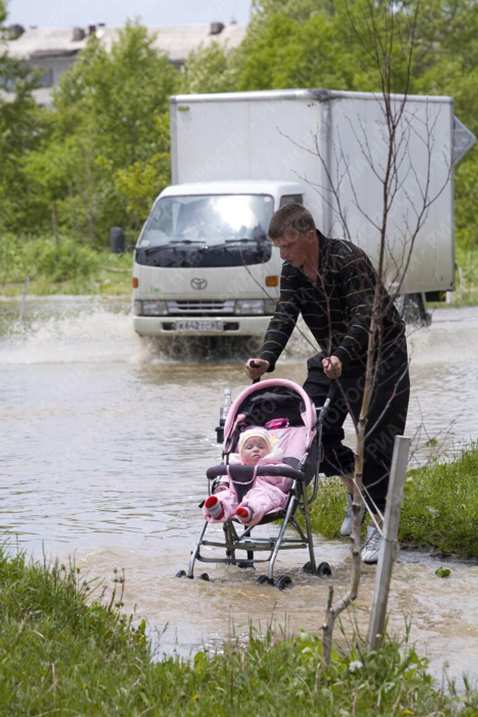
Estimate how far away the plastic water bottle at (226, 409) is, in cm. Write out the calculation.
Endpoints: (230, 388), (221, 426)
Physical span ≈ 20.5 cm
Span in the image = √((230 − 221)² + (426 − 388)²) = 39 px
Focal length ≈ 2790 px
Depth = focal length × physical span ÷ span in the image = 2790 × 20.5 ÷ 39 = 1466.5 cm
